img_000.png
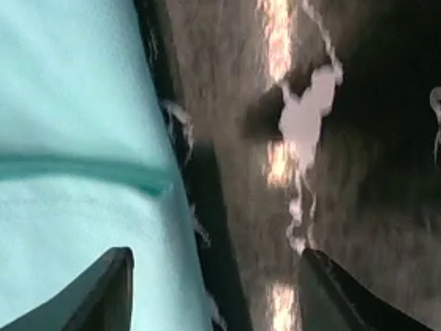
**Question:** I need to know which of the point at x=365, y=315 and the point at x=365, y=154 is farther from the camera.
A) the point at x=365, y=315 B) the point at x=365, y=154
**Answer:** B)

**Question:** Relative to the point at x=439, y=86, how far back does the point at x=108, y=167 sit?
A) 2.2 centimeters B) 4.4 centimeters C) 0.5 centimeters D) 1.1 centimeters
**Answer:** B)

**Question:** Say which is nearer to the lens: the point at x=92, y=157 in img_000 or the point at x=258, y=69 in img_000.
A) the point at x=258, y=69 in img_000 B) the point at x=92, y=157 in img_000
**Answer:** A)

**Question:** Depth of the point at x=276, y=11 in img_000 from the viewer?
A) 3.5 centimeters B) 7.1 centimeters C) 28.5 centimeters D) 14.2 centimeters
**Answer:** D)

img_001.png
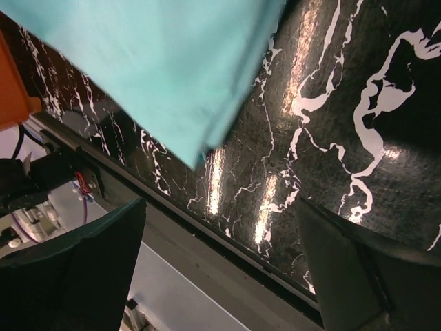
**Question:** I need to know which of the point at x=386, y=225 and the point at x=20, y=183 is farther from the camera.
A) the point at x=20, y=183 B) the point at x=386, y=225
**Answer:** A)

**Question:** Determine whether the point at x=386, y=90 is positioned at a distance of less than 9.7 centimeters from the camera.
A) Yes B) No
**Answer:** B)

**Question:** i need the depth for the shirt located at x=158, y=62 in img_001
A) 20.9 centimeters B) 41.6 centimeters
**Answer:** A)

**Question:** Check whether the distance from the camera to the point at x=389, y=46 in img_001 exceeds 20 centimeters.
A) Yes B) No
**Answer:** B)

